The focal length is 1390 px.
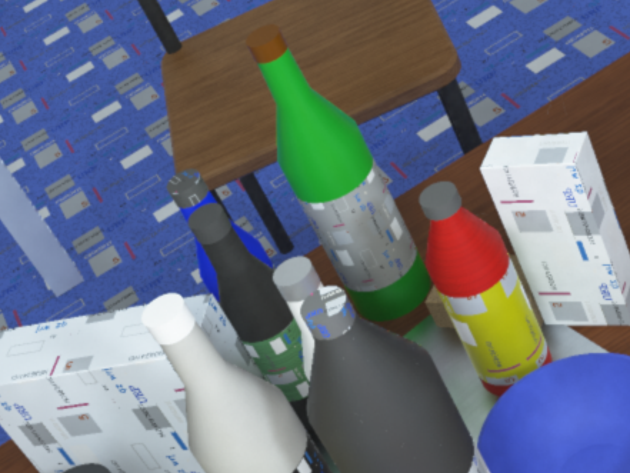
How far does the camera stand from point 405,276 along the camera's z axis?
4.139 ft

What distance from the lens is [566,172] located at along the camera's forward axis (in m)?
1.05

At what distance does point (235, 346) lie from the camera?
3.751ft

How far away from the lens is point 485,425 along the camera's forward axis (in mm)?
1058

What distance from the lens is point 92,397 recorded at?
3.722 feet

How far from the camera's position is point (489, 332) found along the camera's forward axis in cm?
110.0

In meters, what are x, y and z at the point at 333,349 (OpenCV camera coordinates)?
(0.011, 0.068, 0.839)

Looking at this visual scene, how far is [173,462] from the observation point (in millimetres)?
1175

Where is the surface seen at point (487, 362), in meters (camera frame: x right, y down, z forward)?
(0.141, 0.103, 1.126)

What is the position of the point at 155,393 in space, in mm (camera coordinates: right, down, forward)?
(-128, 126, 1116)

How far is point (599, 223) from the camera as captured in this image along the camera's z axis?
1088 millimetres

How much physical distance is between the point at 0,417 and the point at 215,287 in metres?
0.21

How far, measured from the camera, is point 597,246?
110.0cm
